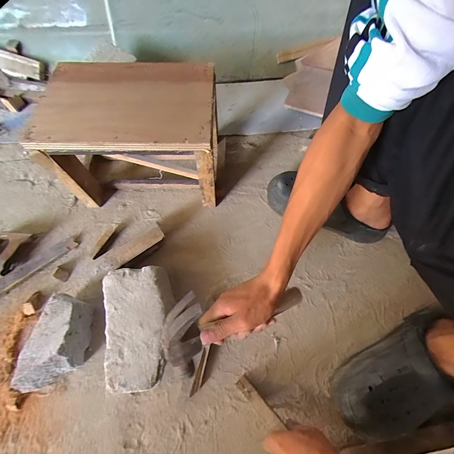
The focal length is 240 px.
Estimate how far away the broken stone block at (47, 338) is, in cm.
44.2
